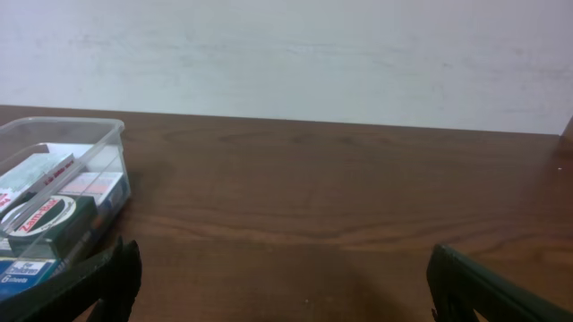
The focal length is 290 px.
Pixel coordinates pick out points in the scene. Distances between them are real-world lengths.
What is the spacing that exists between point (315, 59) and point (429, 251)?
15.37 inches

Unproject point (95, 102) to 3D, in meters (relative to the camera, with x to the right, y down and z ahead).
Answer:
(-0.411, -0.125, 0.628)

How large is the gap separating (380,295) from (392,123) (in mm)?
422

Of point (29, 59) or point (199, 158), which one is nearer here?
point (199, 158)

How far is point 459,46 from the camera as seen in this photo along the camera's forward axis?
528 mm

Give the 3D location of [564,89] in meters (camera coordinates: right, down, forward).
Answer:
(0.543, -0.135, 0.558)

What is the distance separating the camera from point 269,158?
0.480 m

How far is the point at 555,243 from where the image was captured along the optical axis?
0.336m

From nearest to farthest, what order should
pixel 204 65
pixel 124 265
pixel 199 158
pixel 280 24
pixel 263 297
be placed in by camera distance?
1. pixel 124 265
2. pixel 263 297
3. pixel 199 158
4. pixel 280 24
5. pixel 204 65

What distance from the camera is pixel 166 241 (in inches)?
12.58

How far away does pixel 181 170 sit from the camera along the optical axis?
43.9 cm

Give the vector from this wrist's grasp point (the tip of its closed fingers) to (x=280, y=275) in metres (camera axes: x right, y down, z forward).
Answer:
(-0.003, 0.079, 0.192)

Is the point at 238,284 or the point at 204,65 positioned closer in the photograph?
the point at 238,284

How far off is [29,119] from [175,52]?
28.5cm

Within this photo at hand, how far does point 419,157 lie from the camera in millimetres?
500

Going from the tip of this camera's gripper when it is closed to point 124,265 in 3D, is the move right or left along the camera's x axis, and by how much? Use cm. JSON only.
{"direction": "left", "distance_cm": 4.7}

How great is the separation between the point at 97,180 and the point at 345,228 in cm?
30.6

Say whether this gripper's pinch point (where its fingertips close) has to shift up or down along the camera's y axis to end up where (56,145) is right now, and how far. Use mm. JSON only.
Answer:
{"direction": "up", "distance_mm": 53}

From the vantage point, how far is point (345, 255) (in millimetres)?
311

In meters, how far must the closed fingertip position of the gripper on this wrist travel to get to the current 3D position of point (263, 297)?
0.194

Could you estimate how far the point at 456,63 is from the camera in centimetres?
54.4

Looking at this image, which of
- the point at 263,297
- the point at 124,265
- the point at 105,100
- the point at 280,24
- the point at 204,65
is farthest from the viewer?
the point at 105,100

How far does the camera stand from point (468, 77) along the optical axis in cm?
55.5

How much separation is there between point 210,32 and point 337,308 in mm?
501

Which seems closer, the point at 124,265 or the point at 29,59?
the point at 124,265

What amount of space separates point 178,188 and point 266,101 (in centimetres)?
28.0

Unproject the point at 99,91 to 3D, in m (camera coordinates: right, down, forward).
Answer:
(-0.392, -0.145, 0.614)
